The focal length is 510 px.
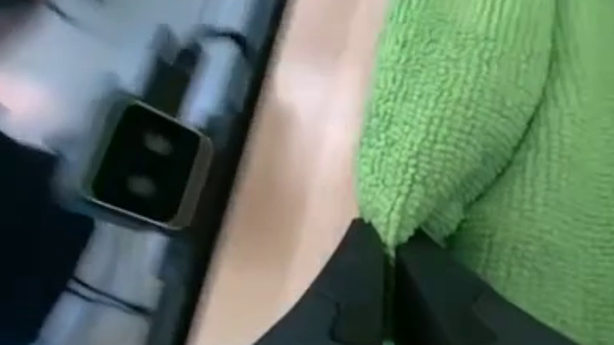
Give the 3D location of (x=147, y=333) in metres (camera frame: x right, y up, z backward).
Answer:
(-0.066, -0.067, -0.221)

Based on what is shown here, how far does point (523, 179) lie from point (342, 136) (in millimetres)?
87

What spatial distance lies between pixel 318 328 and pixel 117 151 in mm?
150

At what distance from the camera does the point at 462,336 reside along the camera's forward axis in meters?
0.059

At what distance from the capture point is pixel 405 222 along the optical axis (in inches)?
3.68

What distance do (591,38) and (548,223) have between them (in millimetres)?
48

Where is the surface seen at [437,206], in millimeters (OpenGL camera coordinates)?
(26, -7, -99)

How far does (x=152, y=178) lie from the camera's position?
19.9 cm

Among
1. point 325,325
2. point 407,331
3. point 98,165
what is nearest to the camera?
point 325,325

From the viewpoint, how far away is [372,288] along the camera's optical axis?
71 millimetres

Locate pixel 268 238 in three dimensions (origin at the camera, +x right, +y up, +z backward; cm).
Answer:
(-1.4, -2.5, -19.5)

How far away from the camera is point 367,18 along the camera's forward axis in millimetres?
200

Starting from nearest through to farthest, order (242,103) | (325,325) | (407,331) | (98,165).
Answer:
(325,325), (407,331), (98,165), (242,103)

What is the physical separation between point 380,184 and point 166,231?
13.0 cm

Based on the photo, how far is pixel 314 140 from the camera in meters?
0.197

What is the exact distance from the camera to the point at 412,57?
10.7 cm

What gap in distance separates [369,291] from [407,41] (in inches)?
2.36

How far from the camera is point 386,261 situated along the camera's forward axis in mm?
84

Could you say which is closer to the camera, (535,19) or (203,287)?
(535,19)

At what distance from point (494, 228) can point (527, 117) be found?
2.5 cm

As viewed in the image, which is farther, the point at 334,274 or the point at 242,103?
the point at 242,103

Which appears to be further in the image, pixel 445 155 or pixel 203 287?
pixel 203 287

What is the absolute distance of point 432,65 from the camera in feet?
0.346
